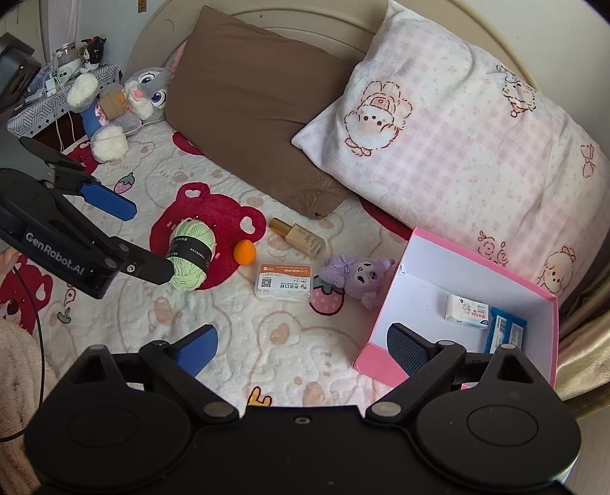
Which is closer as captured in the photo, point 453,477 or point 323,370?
point 453,477

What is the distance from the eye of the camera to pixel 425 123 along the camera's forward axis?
15.90 inches

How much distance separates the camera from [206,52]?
0.550 m

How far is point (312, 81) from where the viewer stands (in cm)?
49.7

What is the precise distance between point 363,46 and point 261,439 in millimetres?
696

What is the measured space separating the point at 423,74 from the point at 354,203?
295mm

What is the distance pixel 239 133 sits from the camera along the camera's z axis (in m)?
0.569

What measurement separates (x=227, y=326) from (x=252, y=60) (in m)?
0.573

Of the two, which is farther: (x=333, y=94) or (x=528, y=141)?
(x=333, y=94)

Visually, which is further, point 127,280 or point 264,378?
point 127,280

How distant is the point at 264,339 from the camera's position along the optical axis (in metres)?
0.408

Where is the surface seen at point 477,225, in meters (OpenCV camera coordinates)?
(0.319, -0.069, 0.439)

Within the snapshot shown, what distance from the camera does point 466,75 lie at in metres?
0.343

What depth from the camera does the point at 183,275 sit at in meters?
0.418

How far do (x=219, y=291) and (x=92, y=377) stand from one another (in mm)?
394

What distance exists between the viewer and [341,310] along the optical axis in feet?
1.432

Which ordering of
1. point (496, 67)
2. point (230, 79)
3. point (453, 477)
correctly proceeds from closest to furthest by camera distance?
point (453, 477), point (496, 67), point (230, 79)

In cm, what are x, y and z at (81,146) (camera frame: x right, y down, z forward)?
(-75.3, -40.1, 69.5)

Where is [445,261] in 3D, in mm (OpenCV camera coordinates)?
(228, -3, 410)

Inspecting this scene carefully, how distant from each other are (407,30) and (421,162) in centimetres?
25.4

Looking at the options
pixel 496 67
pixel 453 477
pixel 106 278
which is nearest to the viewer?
pixel 453 477

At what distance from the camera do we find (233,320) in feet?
1.389

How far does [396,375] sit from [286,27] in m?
0.770
